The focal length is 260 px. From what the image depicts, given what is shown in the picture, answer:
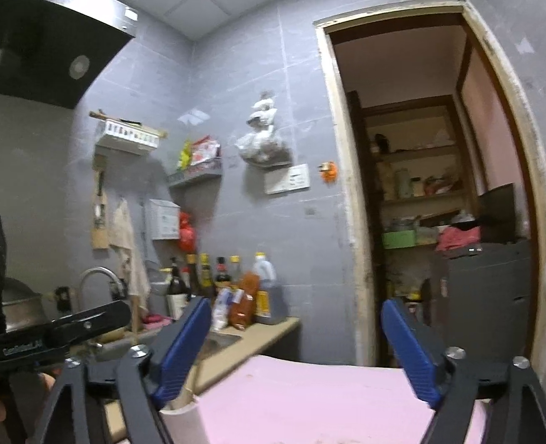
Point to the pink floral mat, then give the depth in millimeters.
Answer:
[317, 406], 332 millimeters

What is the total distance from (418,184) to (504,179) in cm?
82.1

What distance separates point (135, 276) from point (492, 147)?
199.8 cm

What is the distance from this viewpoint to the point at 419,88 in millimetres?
1682

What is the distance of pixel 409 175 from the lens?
186.3 cm

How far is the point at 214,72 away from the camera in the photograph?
1154 mm

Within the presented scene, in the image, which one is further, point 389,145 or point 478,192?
point 389,145

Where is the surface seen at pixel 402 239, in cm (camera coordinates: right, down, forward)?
(95.9, 12.6, 173.2)

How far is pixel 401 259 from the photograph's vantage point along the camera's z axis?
1.837 metres

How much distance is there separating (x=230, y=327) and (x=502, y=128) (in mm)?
1633

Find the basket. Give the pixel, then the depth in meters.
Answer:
(191, 435), 0.185 meters

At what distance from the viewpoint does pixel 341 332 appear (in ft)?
2.656

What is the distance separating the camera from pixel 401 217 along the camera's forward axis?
1866 mm

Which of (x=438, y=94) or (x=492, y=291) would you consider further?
(x=438, y=94)

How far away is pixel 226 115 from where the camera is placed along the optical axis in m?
1.087

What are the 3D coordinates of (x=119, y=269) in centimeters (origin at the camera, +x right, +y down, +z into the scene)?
(-57.8, 17.0, 82.0)

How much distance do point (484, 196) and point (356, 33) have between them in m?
1.166

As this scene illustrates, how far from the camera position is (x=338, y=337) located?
2.669 ft

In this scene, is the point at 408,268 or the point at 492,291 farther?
the point at 408,268
